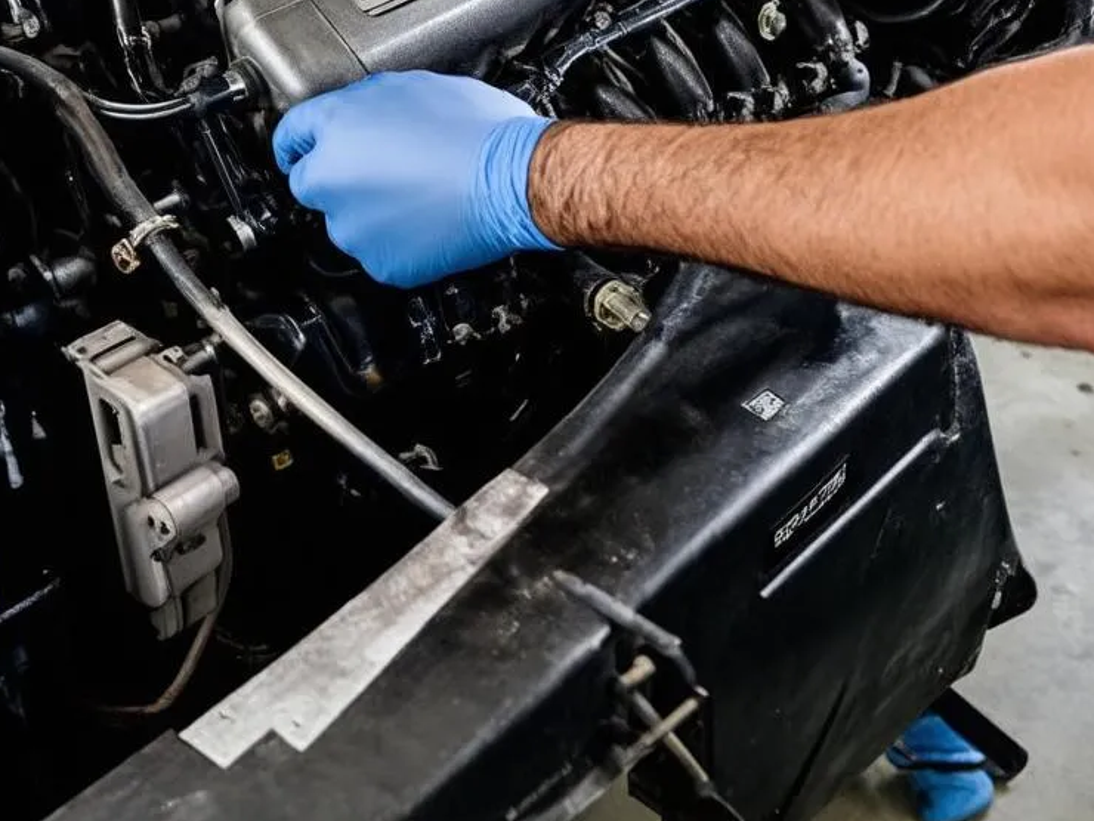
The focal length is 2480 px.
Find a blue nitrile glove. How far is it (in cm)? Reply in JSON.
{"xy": [416, 173], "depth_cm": 144.9}
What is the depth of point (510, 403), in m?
1.631
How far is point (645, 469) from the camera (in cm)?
138.9
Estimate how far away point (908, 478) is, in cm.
148.5
